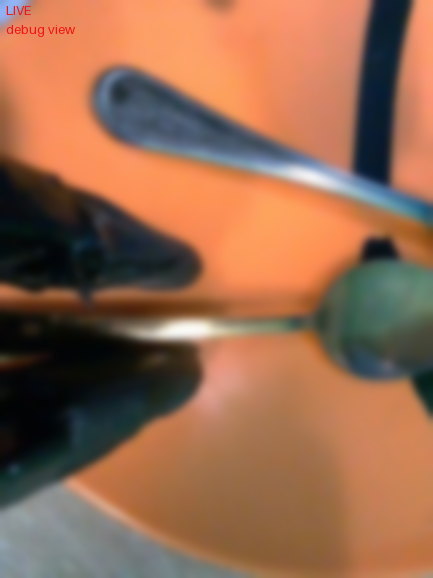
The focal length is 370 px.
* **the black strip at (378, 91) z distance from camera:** 5.0 in
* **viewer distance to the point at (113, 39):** 4.0 in
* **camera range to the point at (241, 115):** 4.5 in
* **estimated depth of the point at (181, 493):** 4.0 in
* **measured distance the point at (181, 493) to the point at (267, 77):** 5.1 in
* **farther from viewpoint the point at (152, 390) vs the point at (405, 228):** the point at (405, 228)
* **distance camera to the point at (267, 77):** 4.6 in
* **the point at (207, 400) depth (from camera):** 4.3 in
